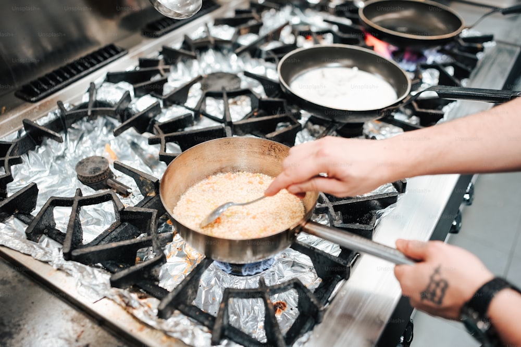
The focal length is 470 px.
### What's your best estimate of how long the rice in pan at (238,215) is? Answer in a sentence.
At full length, the rice in pan at (238,215) measures close to 18.2 cm.

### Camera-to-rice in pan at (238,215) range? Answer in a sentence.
Relative to the camera, the rice in pan at (238,215) sits at a depth of 65.7 cm.

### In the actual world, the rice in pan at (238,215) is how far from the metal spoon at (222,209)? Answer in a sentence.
Measured point to point, the rice in pan at (238,215) and the metal spoon at (222,209) are 3.0 cm apart.

